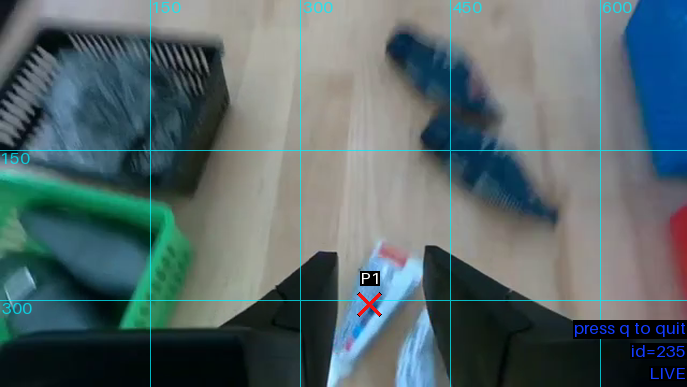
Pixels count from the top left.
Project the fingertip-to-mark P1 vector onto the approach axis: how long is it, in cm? About 7.2cm.
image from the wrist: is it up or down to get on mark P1 Down.
